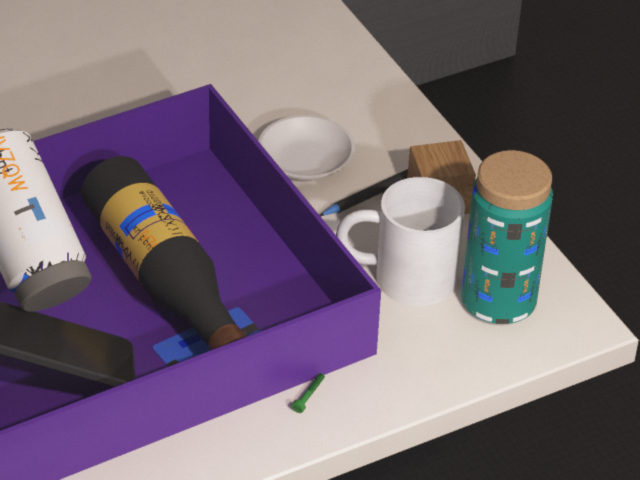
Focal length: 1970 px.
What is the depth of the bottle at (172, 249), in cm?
166.0
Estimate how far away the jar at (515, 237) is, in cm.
161.6
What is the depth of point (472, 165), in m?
1.82
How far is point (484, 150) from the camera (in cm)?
306.5
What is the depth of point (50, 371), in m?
1.61
